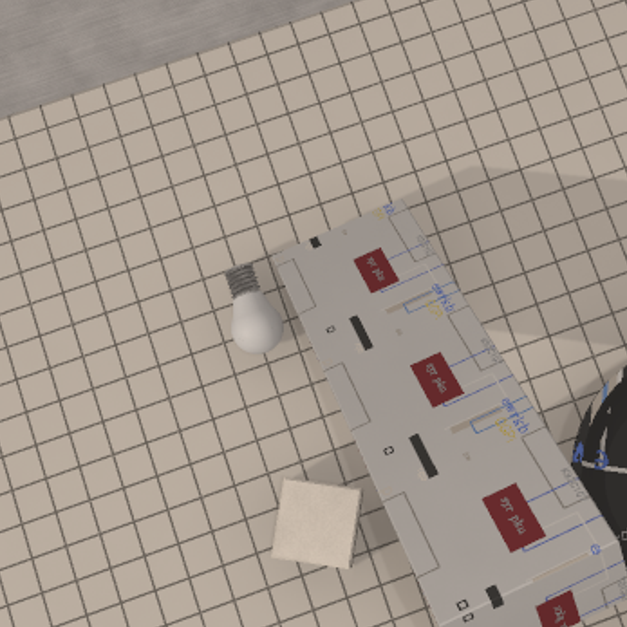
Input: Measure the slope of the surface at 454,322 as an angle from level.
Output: around 40 degrees
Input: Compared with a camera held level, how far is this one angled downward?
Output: around 80 degrees
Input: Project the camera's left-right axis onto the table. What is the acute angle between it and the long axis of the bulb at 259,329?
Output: around 72 degrees
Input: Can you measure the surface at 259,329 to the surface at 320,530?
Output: around 79 millimetres
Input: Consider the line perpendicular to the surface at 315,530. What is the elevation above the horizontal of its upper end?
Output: around 90 degrees
